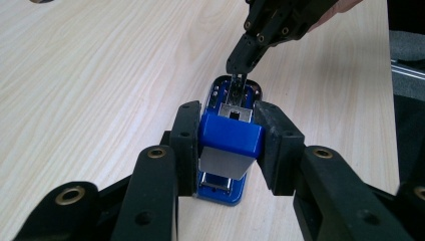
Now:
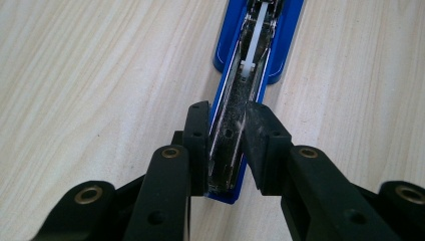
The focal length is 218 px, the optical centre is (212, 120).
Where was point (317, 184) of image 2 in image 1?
on the gripper
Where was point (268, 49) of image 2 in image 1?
moved
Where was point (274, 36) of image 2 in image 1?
moved
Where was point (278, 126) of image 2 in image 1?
on the gripper
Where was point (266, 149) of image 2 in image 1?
on the gripper
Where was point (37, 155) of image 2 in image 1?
out of view
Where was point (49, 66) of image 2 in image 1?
[54, 177]
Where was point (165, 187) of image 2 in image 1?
on the gripper
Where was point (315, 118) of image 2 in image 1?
[264, 227]
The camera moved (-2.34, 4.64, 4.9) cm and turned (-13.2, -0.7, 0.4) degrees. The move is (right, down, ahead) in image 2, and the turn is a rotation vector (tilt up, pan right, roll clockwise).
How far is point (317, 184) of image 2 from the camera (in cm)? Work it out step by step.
Match in image 1: it moves with the camera, so can't triangulate
Depth by eye ≈ 6.0 cm
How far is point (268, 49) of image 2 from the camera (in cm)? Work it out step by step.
Match in image 1: it moved, so can't triangulate
Depth by eye ≈ 12.9 cm
